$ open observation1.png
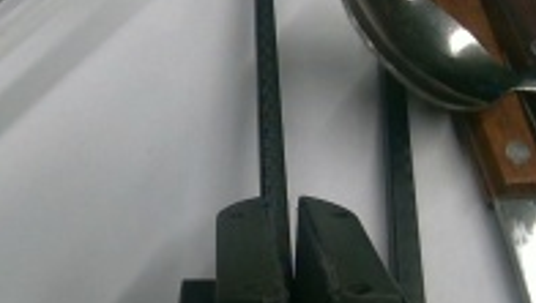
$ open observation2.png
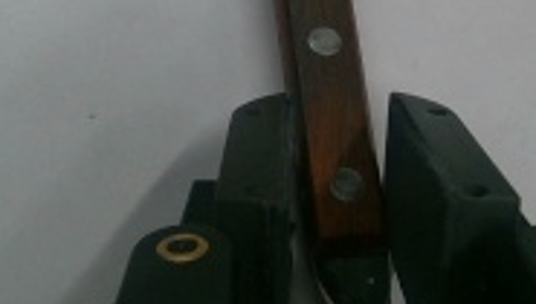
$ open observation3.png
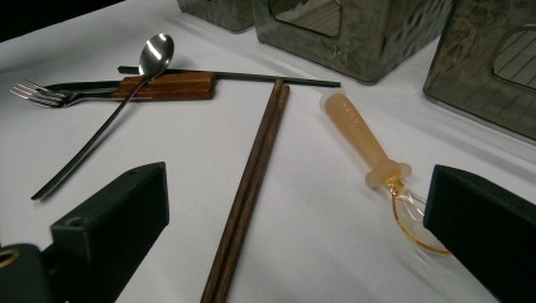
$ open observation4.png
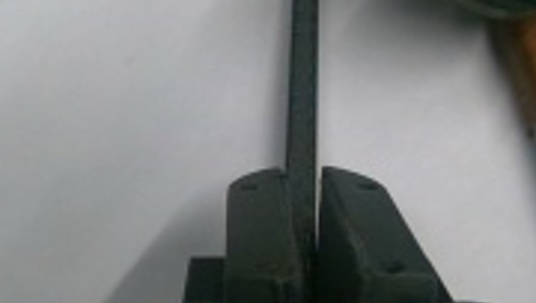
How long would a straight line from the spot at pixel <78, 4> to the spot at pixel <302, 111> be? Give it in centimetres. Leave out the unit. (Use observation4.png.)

5.2

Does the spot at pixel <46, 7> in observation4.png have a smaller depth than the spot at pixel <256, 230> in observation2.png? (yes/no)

No.

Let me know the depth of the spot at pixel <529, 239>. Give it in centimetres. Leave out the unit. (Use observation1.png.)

13.6

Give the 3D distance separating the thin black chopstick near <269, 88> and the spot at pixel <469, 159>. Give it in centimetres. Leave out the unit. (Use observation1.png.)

5.4

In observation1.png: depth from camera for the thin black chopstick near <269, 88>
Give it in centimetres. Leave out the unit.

15.7

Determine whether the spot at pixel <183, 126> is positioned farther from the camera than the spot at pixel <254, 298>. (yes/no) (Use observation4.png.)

Yes.

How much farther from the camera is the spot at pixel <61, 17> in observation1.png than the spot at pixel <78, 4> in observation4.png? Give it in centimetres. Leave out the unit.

2.7

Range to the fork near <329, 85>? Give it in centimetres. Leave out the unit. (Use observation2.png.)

9.4

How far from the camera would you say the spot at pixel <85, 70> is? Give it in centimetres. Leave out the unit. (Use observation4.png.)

12.8

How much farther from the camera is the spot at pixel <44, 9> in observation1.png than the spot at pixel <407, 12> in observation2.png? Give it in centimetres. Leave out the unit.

3.5

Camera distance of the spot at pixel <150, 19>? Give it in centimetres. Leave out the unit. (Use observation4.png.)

13.6

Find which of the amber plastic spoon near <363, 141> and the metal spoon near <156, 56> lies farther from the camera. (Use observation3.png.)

metal spoon

